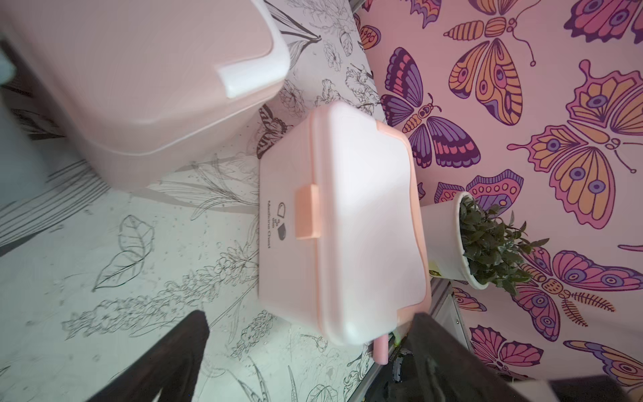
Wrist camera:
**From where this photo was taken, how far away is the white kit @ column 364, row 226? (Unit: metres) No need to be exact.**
about 0.21 metres

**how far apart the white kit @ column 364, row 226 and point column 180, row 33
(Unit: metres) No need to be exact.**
about 0.19 metres

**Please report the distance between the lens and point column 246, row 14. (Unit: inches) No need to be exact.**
about 7 inches

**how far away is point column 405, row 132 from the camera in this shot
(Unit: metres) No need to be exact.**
about 0.60 metres

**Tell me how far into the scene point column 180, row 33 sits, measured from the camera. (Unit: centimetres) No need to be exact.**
about 14 centimetres

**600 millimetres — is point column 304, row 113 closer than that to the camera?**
yes

